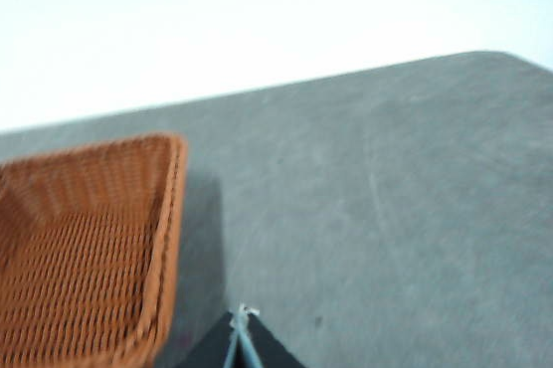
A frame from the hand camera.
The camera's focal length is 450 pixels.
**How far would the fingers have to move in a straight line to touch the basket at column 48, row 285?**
27.5 cm

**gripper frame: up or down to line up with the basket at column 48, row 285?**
down

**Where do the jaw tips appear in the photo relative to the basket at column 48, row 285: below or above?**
below

